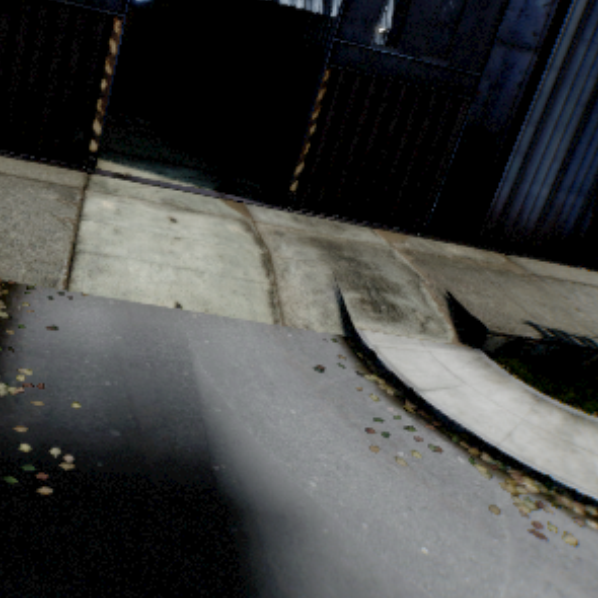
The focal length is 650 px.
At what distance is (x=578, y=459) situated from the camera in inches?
492

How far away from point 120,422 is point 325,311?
6.39 m

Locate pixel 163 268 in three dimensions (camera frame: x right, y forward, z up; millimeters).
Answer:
(-2985, 13843, 667)

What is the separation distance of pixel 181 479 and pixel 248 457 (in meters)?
1.21

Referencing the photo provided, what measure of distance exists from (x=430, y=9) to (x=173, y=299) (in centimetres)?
1105

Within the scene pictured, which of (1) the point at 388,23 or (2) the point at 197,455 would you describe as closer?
(2) the point at 197,455

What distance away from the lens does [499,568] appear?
31.5 ft

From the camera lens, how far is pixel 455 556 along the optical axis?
951 cm

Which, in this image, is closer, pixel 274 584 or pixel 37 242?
pixel 274 584

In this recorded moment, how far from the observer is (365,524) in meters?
9.45

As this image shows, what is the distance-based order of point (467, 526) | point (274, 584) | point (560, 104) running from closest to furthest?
point (274, 584) < point (467, 526) < point (560, 104)

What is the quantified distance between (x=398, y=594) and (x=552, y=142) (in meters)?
16.2

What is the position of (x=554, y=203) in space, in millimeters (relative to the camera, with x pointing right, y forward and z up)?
(7833, 21874, 3145)

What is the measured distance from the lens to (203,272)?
1424 cm

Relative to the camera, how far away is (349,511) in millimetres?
9547

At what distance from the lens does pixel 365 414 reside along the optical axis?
11921 millimetres

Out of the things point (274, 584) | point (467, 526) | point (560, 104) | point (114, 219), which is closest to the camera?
point (274, 584)

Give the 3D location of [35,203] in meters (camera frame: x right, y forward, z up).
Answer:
(-6.07, 14.00, 2.15)

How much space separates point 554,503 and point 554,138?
42.5 ft

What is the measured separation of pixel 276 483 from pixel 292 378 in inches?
115

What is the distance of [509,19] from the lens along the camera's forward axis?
18.6 metres

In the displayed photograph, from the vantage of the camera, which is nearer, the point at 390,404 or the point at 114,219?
the point at 390,404

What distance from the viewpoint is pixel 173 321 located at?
1265 cm
